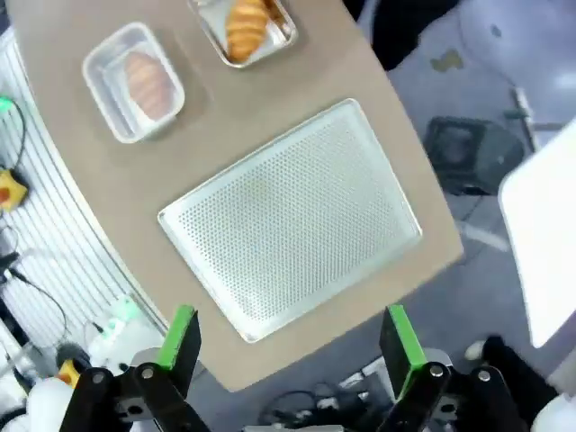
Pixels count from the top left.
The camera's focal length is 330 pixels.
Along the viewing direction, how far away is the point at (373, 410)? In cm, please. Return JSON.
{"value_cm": 178.1}
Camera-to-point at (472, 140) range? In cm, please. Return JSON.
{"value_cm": 113.6}
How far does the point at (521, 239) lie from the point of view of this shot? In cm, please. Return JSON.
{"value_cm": 66.2}
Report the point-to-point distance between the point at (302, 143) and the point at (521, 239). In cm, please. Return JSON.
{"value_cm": 59.0}
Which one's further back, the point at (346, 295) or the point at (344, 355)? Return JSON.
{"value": "point at (344, 355)"}
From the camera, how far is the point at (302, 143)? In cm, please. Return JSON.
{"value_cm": 55.5}
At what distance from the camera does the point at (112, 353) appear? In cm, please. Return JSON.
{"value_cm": 61.6}
